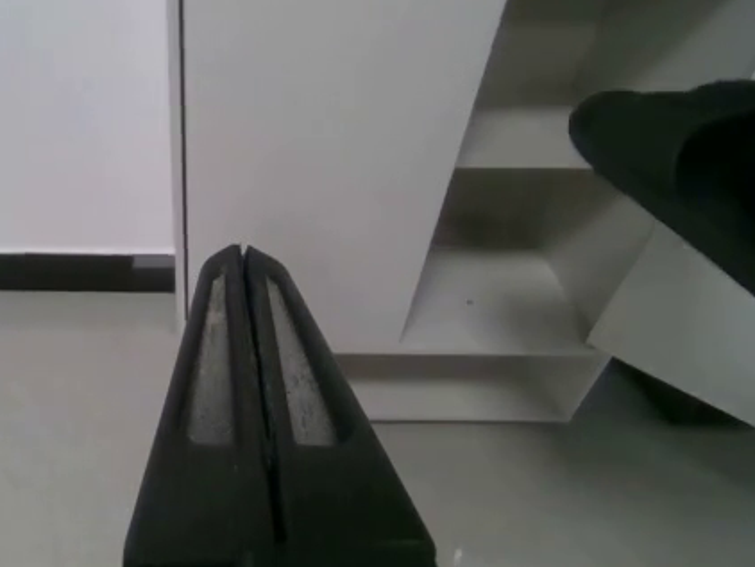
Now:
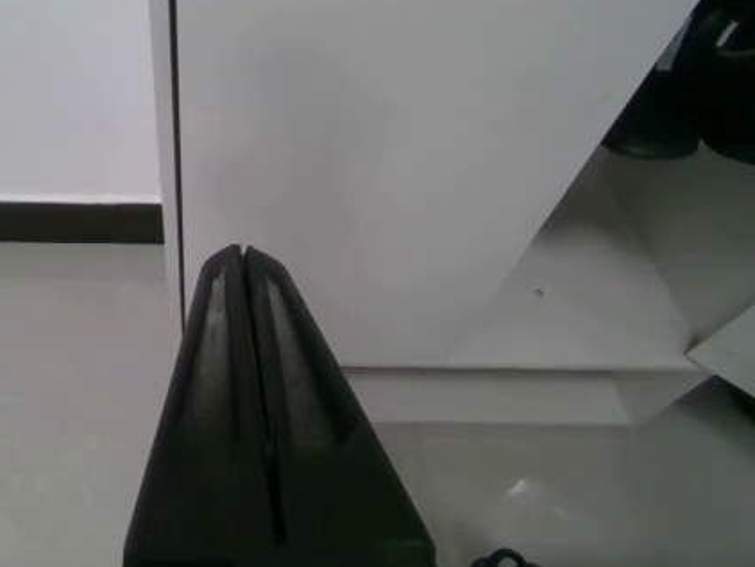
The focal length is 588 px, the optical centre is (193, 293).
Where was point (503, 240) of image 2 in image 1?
[417, 231]
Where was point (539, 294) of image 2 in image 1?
[467, 301]
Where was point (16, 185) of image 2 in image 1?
[52, 238]
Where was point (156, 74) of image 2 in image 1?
[175, 106]
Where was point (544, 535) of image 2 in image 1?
[497, 508]
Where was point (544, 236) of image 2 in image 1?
[469, 263]
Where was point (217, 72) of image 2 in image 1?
[213, 104]
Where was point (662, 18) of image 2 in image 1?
[477, 69]
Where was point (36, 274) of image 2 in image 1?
[63, 313]
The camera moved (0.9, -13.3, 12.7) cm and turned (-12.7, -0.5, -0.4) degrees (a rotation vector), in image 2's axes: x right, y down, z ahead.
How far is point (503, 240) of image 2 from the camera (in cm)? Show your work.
Same point in image 1: (417, 231)
Lens distortion: small
With the camera's turn undone = (417, 231) rotated by (12.7, 0.5, 0.4) degrees = (435, 95)
Shift in y = 95 - 240 = -145 px
Pixels from centre = 95 - 293 = -198 px
Depth = (focal length * move down - pixels from centre * move ahead) / shift = (588 * (-13.3) - (-198) * 12.7) / (-145) = (-7820.4 - (-2514.6)) / (-145) = -5305.8 / (-145) = 36.6 cm
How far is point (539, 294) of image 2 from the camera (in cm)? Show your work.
Same point in image 1: (467, 301)
Lens distortion: small
With the camera's turn undone = (467, 301) rotated by (12.7, 0.5, 0.4) degrees = (480, 171)
Shift in y = 171 - 294 = -123 px
Pixels from centre = 171 - 293 = -122 px
Depth = (focal length * move down - pixels from centre * move ahead) / shift = (588 * (-13.3) - (-122) * 12.7) / (-123) = (-7820.4 - (-1549.4)) / (-123) = -6271 / (-123) = 51.0 cm
